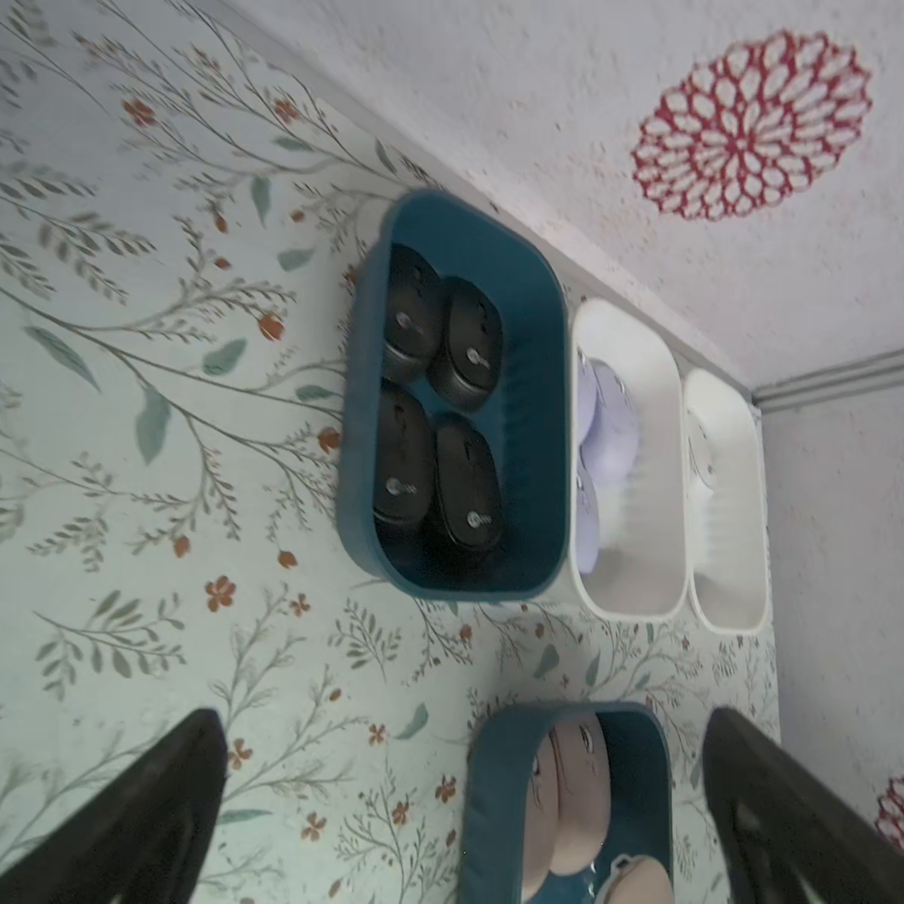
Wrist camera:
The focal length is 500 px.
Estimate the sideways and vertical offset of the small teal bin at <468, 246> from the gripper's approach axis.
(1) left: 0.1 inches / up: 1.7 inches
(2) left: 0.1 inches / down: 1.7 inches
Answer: 1
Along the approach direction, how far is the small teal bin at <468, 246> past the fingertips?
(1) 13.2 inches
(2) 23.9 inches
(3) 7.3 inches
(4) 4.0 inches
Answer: 1
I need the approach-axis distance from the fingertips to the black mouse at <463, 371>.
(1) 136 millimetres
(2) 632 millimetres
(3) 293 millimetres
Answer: 3
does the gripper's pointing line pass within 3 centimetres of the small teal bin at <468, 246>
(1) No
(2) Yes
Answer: 1
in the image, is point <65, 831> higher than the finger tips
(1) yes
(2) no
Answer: 2
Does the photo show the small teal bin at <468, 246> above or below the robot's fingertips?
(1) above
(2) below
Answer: 1
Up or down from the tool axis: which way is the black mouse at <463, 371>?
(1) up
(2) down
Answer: 2
